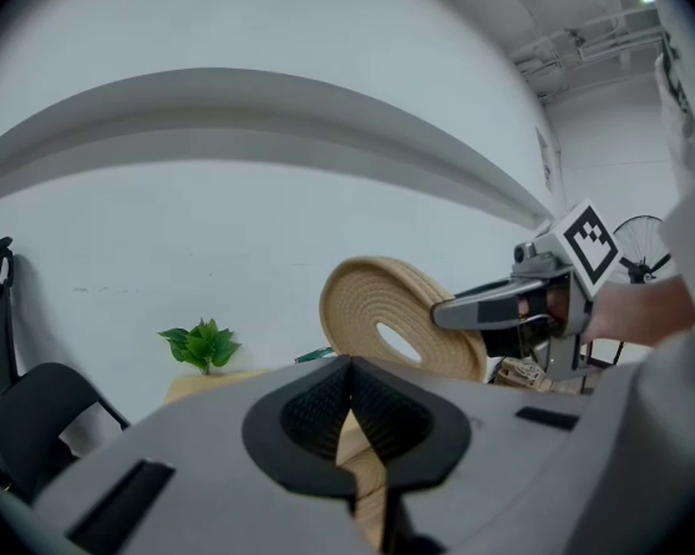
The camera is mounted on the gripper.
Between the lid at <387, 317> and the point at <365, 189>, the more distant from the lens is the point at <365, 189>.
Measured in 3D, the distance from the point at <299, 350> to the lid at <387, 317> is 17.7 inches.
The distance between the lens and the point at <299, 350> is 22.4 inches.
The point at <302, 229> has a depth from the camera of 20.4 inches.
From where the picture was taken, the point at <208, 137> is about 14.5 inches away.
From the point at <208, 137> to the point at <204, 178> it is 4.9 inches.
